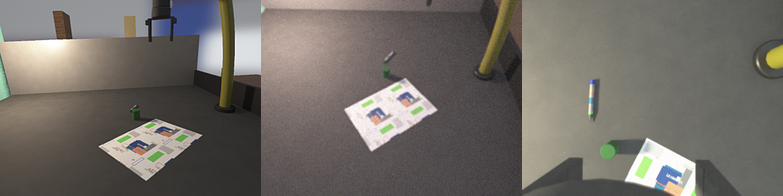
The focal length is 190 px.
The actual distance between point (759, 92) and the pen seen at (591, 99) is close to 40.3 centimetres.
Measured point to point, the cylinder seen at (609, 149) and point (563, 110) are 15.5 centimetres apart.
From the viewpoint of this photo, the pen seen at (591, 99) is 44.6 centimetres away.
